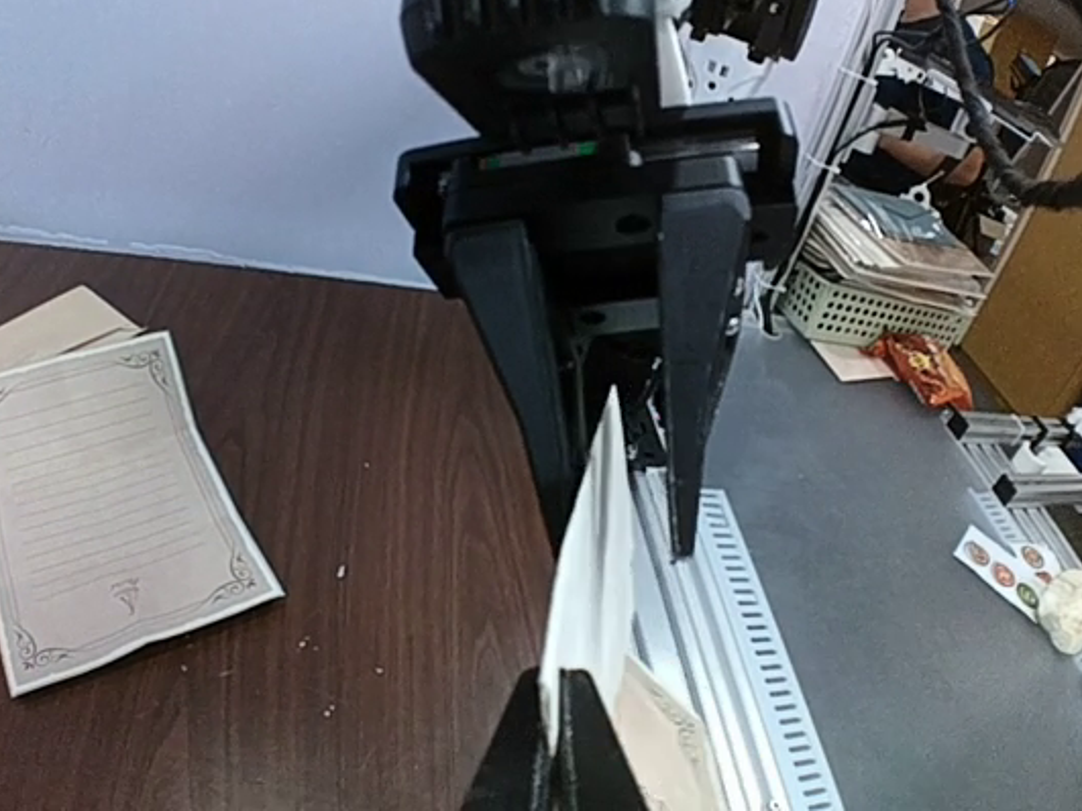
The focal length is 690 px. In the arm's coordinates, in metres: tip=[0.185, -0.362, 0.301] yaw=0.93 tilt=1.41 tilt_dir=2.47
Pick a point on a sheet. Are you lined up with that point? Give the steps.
Sheet: at (117, 545)
Going straight down, the gripper lands: below the picture
Gap right in the picture: about -0.236 m
Gap up in the picture: about 0.189 m
Picture right, in the arm's axes = (cos(yaw), sin(yaw)) = (cos(0.93), sin(0.93)) = (0.598, 0.802)
Picture up, in the arm's axes = (-sin(yaw), cos(yaw)) = (-0.802, 0.598)
Move = gap right * picture right + gap up * picture up = -0.236 * (0.598, 0.802) + 0.189 * (-0.802, 0.598) = (-0.293, -0.076) m
Goal = tip + move = (0.185, -0.362) + (-0.293, -0.076) = (-0.108, -0.438) m
Length of the move = sqrt((-0.293)^2 + (-0.076)^2) = 0.303 m
Lined up (within 0.02 m)? 0.303 >= 0.02, so no
